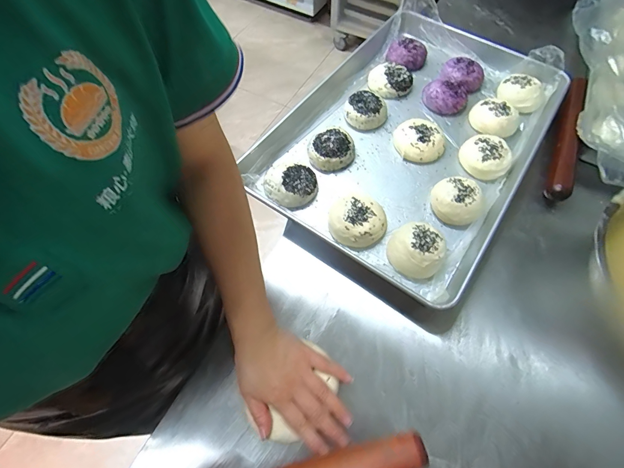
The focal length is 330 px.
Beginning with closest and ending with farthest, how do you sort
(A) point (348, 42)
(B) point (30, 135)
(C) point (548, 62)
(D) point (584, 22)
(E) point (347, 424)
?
(B) point (30, 135) → (E) point (347, 424) → (C) point (548, 62) → (D) point (584, 22) → (A) point (348, 42)

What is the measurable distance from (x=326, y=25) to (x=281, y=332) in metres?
2.254

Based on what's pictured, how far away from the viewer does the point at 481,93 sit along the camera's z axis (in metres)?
0.684

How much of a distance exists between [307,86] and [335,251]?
1.745m

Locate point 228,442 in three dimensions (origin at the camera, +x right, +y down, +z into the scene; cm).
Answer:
(-9.9, 25.0, 41.5)

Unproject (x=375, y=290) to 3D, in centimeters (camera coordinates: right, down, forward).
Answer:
(9.7, 8.5, 50.2)

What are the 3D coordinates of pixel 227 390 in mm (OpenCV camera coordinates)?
(-106, 199, 438)

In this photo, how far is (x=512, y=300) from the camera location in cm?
49.5

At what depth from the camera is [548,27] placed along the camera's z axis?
825 mm

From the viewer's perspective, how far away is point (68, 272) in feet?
0.654

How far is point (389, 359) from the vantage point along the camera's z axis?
0.454 meters

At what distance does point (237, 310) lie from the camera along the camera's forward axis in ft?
1.288

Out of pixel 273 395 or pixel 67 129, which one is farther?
pixel 273 395

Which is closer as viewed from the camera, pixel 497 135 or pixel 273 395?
pixel 273 395

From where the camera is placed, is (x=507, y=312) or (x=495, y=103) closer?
(x=507, y=312)

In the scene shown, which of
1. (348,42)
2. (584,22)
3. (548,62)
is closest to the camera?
(548,62)

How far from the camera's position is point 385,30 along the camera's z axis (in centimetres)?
74.2

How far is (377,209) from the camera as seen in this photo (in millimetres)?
527

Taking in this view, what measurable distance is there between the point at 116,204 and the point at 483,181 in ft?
1.825

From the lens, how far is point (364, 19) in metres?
1.778

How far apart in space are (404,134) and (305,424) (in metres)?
0.489

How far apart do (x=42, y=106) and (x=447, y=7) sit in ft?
3.291

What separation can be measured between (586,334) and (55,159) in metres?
0.641
